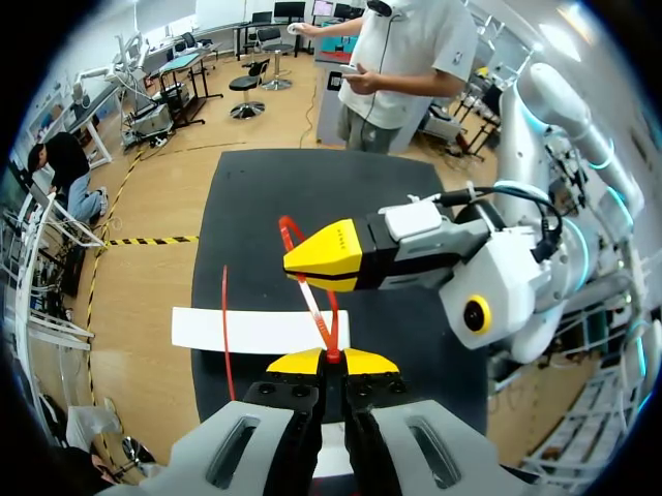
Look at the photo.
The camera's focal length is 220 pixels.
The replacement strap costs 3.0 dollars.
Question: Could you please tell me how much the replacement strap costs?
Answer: The replacement strap costs 3.0 dollars.

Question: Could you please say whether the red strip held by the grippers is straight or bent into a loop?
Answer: The red strip is bent into a loop.

Question: How far from the camera would you say the table at pixel (259, 185) is?
Answer: roughly 505 mm

Question: Point (417, 368) is how far from the camera?
Answer: roughly 402 mm

Question: Depth to point (237, 235), please.
Answer: roughly 446 mm

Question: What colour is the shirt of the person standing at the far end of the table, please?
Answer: White

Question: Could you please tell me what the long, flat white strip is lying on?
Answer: The white strip is lying on the dark table.

Question: Taking depth into account, what's the distance between point (386, 172) and the table at pixel (259, 185)?
Answer: roughly 357 mm

